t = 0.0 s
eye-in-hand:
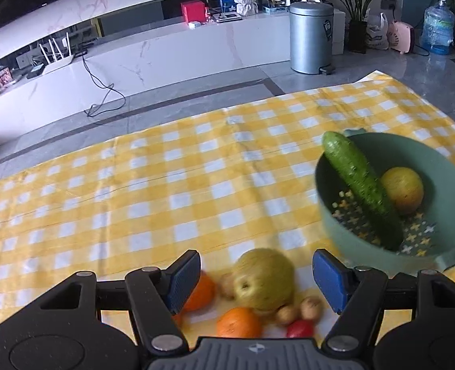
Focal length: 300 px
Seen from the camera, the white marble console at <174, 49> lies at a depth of 154.0 cm.
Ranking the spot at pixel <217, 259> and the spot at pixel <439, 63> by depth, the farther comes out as the spot at pixel <439, 63>.
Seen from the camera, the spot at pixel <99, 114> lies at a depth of 154.5 cm.
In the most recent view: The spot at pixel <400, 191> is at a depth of 31.6 cm.
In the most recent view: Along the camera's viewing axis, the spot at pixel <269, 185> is 42.4 cm out.
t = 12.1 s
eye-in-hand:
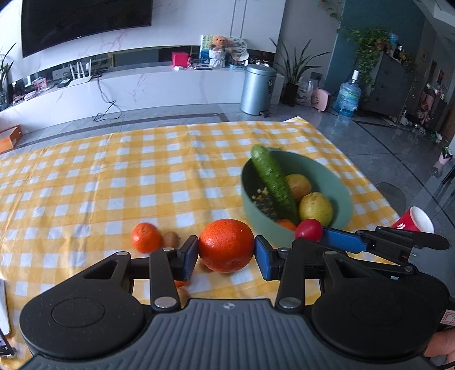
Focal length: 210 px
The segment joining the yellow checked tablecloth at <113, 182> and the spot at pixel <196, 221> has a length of 19.7 cm.
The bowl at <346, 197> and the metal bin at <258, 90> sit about 142.0 cm from each other.
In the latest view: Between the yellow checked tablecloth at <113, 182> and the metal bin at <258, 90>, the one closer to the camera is the yellow checked tablecloth.
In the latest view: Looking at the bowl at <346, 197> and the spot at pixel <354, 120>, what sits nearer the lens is the bowl at <346, 197>.
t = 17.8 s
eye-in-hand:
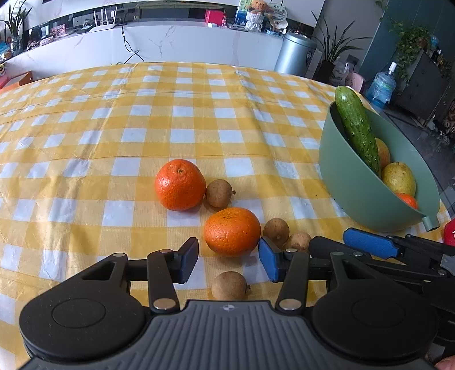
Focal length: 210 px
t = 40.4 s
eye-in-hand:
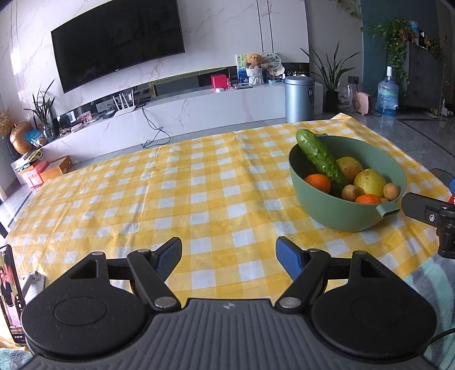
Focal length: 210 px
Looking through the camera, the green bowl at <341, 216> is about 24.0 cm away.
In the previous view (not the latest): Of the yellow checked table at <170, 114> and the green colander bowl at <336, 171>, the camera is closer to the green colander bowl.
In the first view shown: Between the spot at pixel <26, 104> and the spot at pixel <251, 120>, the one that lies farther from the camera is the spot at pixel <26, 104>.
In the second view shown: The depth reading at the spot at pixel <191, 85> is 155.2 cm.
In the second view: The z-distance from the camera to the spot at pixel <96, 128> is 128.5 cm.
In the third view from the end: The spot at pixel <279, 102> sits 198.4 cm from the camera.
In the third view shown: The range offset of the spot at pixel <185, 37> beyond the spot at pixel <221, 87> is 89.1 cm.
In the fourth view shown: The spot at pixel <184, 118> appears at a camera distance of 166.1 cm.
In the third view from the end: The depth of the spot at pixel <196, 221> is 34.6 cm.
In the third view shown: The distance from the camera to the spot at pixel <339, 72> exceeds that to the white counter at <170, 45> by 38.4 cm.
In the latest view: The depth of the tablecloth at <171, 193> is 40.5 cm.
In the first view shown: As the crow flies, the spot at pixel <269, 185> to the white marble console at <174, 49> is 139.6 cm.
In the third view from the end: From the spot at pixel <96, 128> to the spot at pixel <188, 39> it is 106.1 cm.
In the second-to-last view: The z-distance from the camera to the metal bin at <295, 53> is 126.6 cm.
